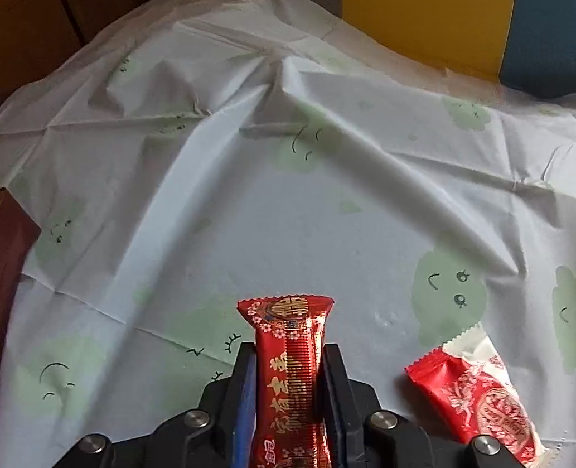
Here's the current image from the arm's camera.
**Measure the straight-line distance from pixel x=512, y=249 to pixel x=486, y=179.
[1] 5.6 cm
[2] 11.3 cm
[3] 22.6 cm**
[1] 5.6 cm

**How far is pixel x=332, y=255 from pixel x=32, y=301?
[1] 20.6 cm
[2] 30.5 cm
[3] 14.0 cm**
[1] 20.6 cm

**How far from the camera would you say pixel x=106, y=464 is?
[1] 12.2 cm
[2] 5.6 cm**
[2] 5.6 cm

